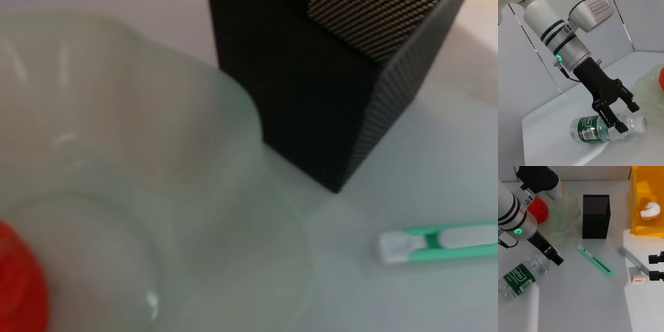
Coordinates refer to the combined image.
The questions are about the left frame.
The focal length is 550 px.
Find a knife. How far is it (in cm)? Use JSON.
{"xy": [480, 237], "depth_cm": 25.2}
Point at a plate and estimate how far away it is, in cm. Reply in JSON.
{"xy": [182, 162], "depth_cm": 25.1}
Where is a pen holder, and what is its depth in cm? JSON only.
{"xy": [336, 61], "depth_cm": 18.5}
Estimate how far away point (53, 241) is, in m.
0.254
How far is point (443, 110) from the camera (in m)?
0.289
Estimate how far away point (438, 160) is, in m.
0.279
